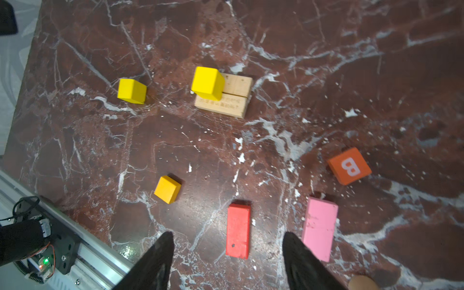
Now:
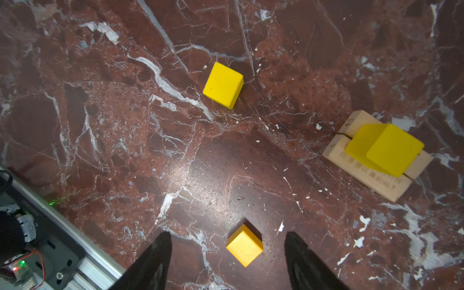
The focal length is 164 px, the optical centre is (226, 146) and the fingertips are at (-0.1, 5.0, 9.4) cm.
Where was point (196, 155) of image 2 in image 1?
[132, 140]
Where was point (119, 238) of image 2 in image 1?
[98, 219]
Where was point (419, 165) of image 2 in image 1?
[244, 85]
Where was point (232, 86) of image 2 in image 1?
[130, 87]
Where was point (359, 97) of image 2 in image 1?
[208, 65]
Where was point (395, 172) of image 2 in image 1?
[217, 93]
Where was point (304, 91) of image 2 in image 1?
[178, 76]
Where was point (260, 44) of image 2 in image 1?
[150, 62]
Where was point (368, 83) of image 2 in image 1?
[210, 55]
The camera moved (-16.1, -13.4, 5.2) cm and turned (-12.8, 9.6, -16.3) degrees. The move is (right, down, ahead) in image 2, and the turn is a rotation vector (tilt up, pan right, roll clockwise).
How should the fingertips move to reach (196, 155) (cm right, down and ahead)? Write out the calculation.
Match in image 1: (132, 140)
Lens distortion: small
With the camera's turn undone = (132, 140) rotated by (12.8, -9.6, 16.3) degrees = (97, 64)
Disparity in x = 97 - 196 = -99 px
Pixels from centre = 97 - 226 = -129 px
Depth = (focal length * move right - pixels from centre * move ahead) / disparity = (164 * (-16.1) - (-129) * 5.2) / (-99) = (-2640.4 - (-670.8)) / (-99) = -1969.6 / (-99) = 19.9 cm
Right of the camera = (x - centre x) * depth / focal length = (196 - 226) * 19.9 / 164 = -3.6 cm
Down from the camera = (y - centre y) * depth / focal length = (155 - 146) * 19.9 / 164 = 1.1 cm
Offset = (right, down, depth) - fingertips = (-3.6, 1.1, 19.9) - (-0.1, 5.0, 9.4) = (-3.5, -3.9, 10.5) cm
Is that point where the fingertips would close? no
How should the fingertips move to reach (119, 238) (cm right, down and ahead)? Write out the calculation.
Match in image 1: (98, 219)
Lens distortion: small
With the camera's turn undone = (98, 219) rotated by (12.8, -9.6, 16.3) degrees = (43, 141)
Disparity in y = 141 - 238 = -97 px
Pixels from centre = 141 - 146 = -5 px
Depth = (focal length * move down - pixels from centre * move ahead) / disparity = (164 * (-13.4) - (-5) * 5.2) / (-97) = (-2197.6 - (-26)) / (-97) = -2171.6 / (-97) = 22.4 cm
Right of the camera ~ -14.6 cm
Down from the camera ~ 11.9 cm
Offset = (right, down, depth) - fingertips = (-14.6, 11.9, 22.4) - (-0.1, 5.0, 9.4) = (-14.5, 6.9, 13.0) cm
Is that point where the fingertips would close? no
